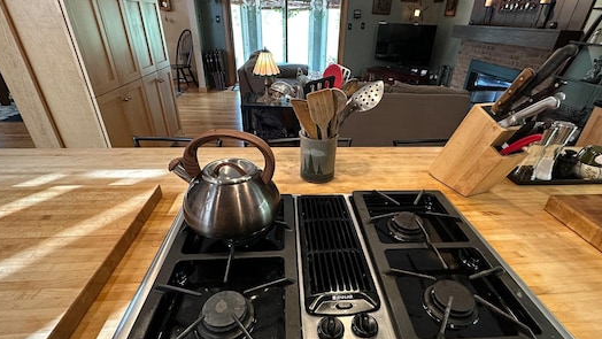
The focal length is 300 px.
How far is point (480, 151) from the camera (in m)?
0.902
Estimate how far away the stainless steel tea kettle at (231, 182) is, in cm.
62.0
